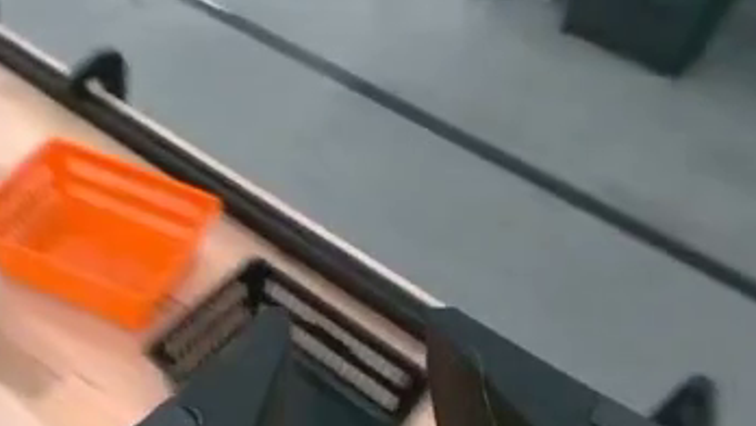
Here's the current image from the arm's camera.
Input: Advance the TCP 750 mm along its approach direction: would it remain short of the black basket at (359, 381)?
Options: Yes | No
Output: No
